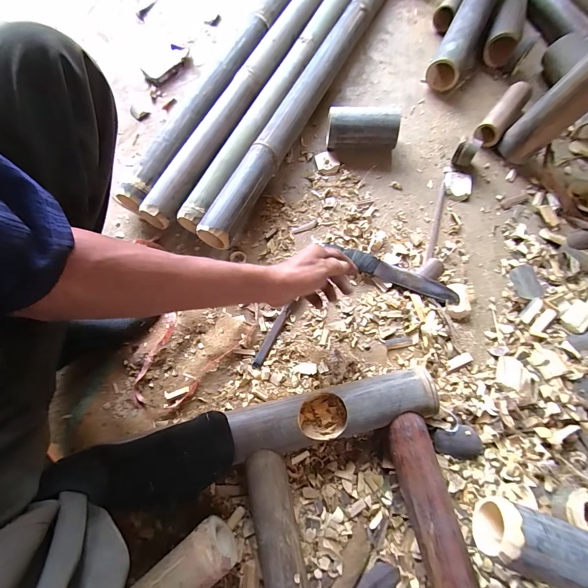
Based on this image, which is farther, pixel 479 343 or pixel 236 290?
pixel 479 343

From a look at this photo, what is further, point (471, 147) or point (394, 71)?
point (394, 71)

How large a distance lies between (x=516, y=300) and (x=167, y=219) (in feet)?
2.14

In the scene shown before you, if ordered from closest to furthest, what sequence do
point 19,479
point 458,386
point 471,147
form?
point 19,479 < point 458,386 < point 471,147

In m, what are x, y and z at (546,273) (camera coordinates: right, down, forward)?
(0.464, -0.037, 0.575)

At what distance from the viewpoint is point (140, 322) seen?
535mm

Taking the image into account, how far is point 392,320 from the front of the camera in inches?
22.11

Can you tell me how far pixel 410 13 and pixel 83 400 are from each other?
3.805 feet

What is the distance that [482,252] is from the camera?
598 millimetres

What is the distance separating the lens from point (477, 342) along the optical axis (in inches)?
21.60

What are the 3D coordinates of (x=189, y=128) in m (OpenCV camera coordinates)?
(-0.209, -0.332, 0.624)

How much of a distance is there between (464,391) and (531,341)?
0.489ft

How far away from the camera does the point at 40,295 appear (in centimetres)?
27.0

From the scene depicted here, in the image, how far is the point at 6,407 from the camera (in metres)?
0.30

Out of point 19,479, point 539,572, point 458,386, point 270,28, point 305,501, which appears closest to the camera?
point 19,479

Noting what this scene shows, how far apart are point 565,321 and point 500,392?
180mm

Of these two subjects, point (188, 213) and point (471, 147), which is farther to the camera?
point (471, 147)

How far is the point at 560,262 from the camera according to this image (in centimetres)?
57.9

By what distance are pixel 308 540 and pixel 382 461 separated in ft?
0.51

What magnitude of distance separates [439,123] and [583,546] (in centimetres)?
74.6

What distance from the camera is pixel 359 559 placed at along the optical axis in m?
0.44

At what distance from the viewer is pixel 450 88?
0.71 m

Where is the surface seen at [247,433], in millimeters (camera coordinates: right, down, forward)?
(-66, 198, 442)
